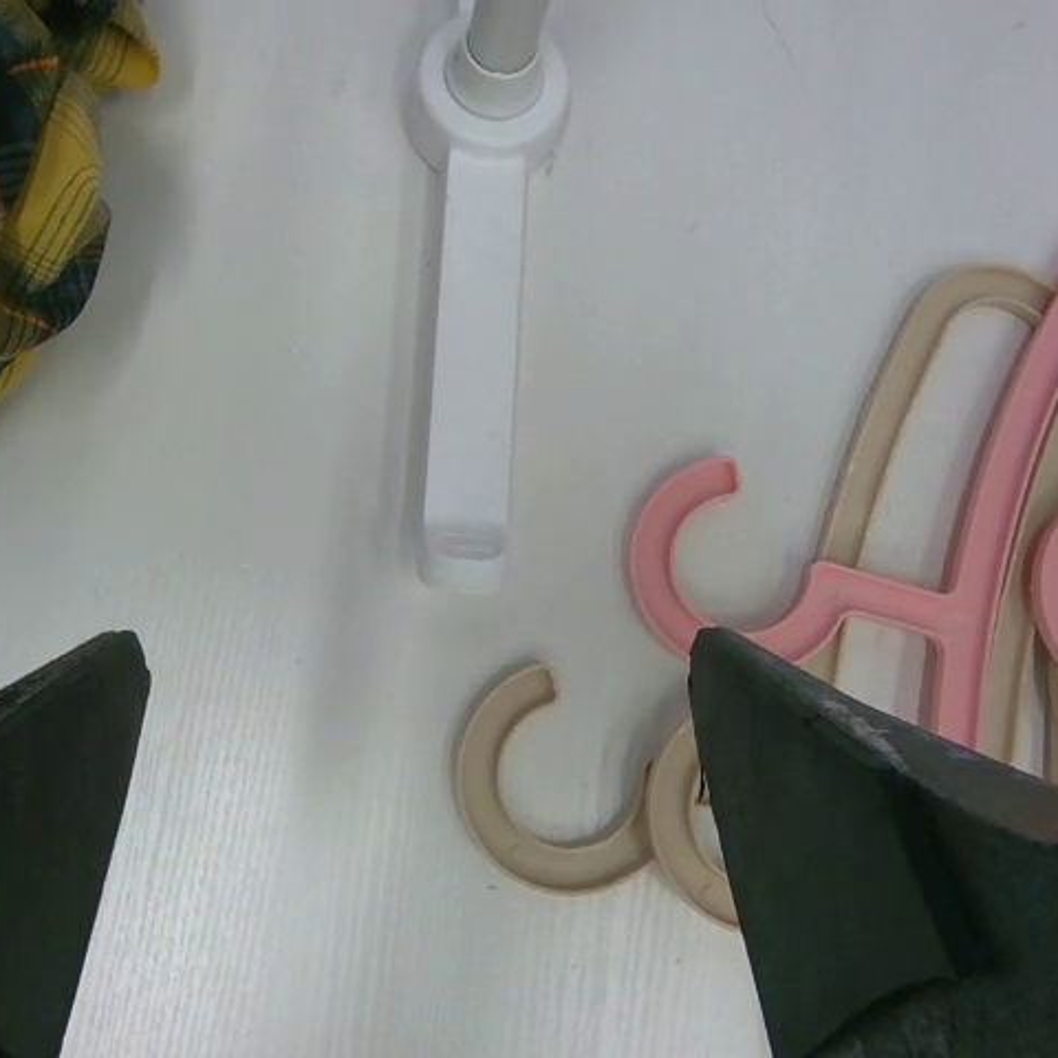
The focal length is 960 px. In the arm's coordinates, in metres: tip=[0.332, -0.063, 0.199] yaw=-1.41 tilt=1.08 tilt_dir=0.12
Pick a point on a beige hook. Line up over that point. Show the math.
Beige hook: at (565, 869)
Where the gripper would land: (382, 690)
Gap right in the image ≈ 0.062 m
Gap up in the image ≈ -0.061 m
Image right, in the arm's axes = (cos(yaw), sin(yaw)) = (cos(-1.41), sin(-1.41)) = (0.160, -0.987)
Image up, in the arm's axes = (-sin(yaw), cos(yaw)) = (0.987, 0.160)
Move = gap right · image right + gap up · image up = 0.062 · (0.160, -0.987) + (-0.061) · (0.987, 0.160) = (-0.050, -0.071) m
Goal = tip + move = (0.332, -0.063) + (-0.050, -0.071) = (0.282, -0.134) m
Distance to move = √((-0.050)² + (-0.071)²) = 0.087 m
Lined up before the move (within 0.02 m)? 0.087 ≥ 0.02, so no
